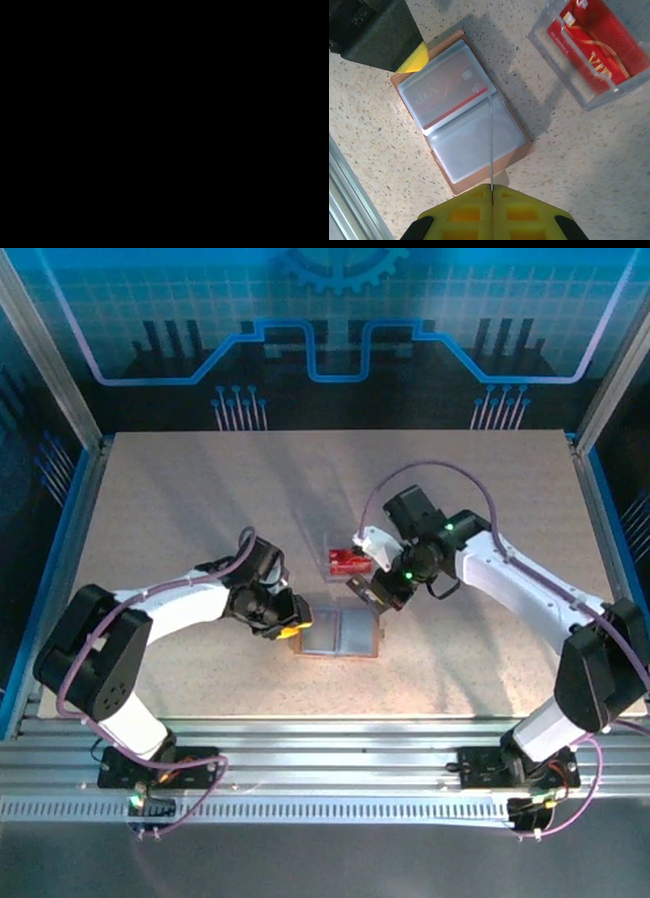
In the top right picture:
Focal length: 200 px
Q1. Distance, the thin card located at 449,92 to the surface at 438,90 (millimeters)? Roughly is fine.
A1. 14 mm.

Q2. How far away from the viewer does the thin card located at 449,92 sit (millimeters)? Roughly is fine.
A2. 214 mm.

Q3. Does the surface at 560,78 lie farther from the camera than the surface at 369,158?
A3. No.

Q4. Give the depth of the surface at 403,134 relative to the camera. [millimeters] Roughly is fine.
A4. 238 mm.

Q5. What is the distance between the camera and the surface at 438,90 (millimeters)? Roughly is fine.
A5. 216 mm.

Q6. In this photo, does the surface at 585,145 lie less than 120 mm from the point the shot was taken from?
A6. No.

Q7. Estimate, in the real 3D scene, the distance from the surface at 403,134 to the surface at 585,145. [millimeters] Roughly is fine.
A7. 209 mm.

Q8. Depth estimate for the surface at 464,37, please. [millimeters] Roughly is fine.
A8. 220 mm.

